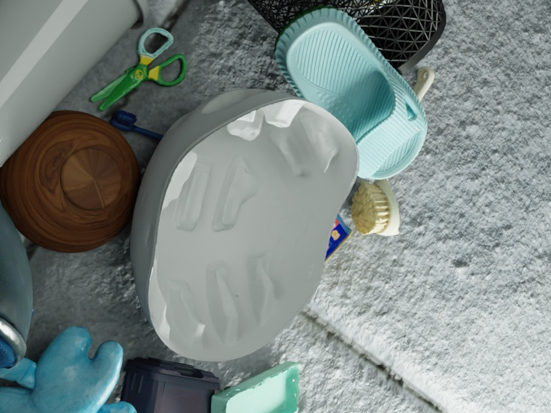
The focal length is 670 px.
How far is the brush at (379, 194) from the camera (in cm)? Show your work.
Edge pixels: (421, 66), (382, 235)
True size parallel to the image plane ≈ 23.9 cm
Apparent size = √((421 - 382)² + (235 - 66)²) = 173 px
Distance = focal length · true size / apparent size = 670 · 23.9 / 173 = 92.6 cm
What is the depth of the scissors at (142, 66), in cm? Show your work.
Edge pixels: (167, 30), (100, 112)
True size parallel to the image plane ≈ 11.5 cm
Apparent size = √((167 - 100)² + (112 - 30)²) = 106 px
Distance = focal length · true size / apparent size = 670 · 11.5 / 106 = 72.7 cm
